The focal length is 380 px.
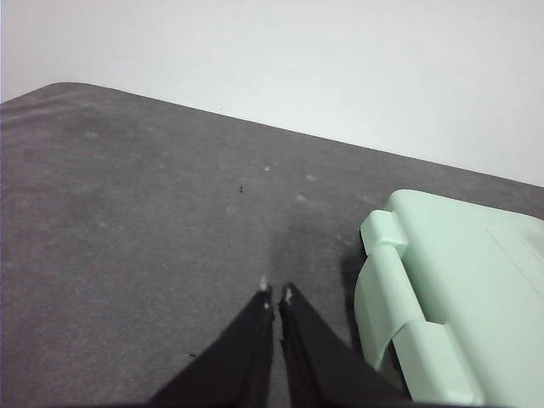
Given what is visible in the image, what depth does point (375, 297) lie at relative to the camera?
0.858 feet

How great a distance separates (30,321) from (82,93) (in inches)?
19.17

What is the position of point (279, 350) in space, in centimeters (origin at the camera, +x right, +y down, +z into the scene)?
(0.1, 10.4, 27.4)

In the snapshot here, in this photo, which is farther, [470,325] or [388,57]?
[388,57]

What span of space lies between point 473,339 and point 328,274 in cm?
17.2

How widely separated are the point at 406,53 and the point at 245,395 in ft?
2.223

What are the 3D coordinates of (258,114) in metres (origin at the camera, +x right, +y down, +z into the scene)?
(-0.036, -0.164, 0.700)

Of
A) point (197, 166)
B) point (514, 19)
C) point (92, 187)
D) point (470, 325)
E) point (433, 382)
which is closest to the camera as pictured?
point (433, 382)

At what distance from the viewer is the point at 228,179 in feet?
1.581

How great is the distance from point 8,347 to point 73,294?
52 millimetres

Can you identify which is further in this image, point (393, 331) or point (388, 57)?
point (388, 57)

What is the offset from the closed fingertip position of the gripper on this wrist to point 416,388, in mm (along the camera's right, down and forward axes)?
(66, 60, 67)

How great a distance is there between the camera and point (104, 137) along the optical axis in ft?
1.664

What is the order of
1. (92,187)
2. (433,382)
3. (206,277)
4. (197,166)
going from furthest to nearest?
(197,166)
(92,187)
(206,277)
(433,382)

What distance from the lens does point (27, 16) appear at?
24.57 inches

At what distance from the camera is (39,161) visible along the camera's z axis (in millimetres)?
419

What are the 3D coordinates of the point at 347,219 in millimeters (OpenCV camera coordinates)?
(83, 18, 464)

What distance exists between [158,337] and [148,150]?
0.304 m

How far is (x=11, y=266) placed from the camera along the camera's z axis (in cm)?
28.4

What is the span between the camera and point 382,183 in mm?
591

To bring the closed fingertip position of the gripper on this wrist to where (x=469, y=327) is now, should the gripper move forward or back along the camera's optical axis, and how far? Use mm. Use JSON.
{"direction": "forward", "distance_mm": 84}

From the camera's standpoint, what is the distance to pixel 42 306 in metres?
0.261

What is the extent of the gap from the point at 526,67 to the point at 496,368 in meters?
0.646

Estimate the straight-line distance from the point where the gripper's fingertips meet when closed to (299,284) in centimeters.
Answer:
22.2

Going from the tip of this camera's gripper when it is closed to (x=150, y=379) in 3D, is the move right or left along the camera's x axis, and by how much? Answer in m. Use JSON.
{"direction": "left", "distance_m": 0.078}

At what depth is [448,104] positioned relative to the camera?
27.07 inches

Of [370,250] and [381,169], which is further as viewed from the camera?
[381,169]
